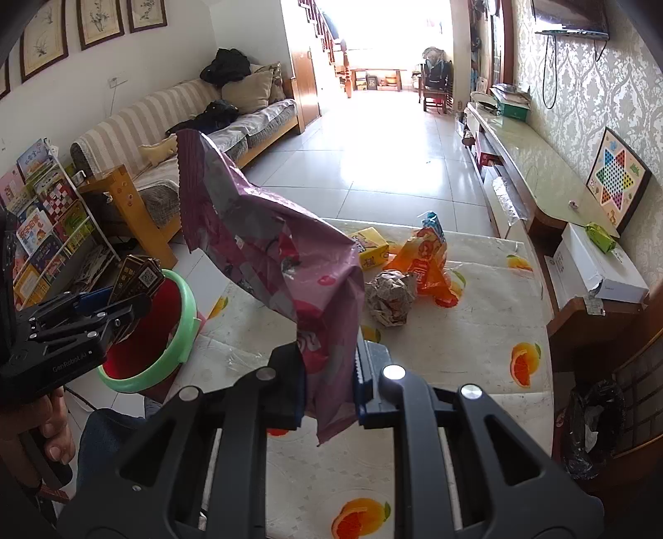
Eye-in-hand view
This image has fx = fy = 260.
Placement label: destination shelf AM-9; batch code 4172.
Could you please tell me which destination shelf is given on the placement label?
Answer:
Shelf AM-9.
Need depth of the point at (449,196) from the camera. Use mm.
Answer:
1288
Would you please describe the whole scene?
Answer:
This is a bright living room with a tiled floor, a striped sofa along the left wall with framed pictures above it, and a long cabinet beneath a wall-mounted screen on the right. In the foreground, a black gripper holds a pink bag over a table with a fruit-patterned cover, and a red and green bin stands to the left. A hand holding another black device is visible at the left edge.
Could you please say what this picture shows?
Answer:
A black gripper holds a pink bag above a table in a living room, with a few crumpled wrappers and a small yellow box on the table.
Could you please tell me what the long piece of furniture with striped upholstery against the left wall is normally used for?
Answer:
Sitting or lounging.
